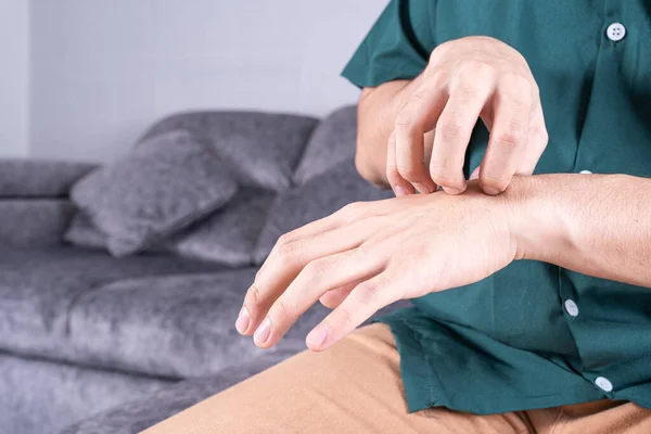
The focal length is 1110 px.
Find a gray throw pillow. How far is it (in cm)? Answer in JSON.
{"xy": [250, 142], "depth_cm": 265.5}
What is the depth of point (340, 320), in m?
0.784
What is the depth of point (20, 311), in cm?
200.8
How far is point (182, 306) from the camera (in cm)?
187.0
